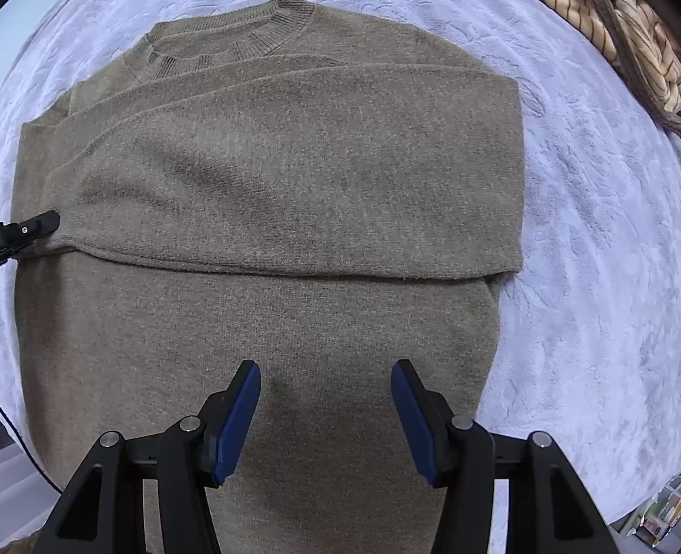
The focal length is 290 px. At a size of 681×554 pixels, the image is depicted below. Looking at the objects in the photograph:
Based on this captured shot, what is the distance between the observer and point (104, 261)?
0.914ft

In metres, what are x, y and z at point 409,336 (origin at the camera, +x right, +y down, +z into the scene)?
(0.067, 0.057, 0.274)

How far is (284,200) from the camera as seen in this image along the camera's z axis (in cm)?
26.5

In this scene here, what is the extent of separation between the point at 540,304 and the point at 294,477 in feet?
1.109

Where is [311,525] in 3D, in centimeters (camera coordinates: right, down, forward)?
(-2.9, 28.5, 24.1)

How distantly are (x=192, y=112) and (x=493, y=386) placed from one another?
471mm

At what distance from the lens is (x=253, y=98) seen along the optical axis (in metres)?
0.275

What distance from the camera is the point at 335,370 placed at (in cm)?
26.9

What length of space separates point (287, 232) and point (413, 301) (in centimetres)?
13.7

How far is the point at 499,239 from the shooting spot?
264 millimetres

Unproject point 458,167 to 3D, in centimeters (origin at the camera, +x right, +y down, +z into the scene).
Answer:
(12.2, -11.3, 26.7)

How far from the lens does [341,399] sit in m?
0.266

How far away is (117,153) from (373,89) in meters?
0.320

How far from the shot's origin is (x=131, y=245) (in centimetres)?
26.2

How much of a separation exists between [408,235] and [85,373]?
444mm

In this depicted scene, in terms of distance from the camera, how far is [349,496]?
0.250 m

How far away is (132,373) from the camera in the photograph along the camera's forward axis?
0.265 meters

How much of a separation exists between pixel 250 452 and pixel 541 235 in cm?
41.3
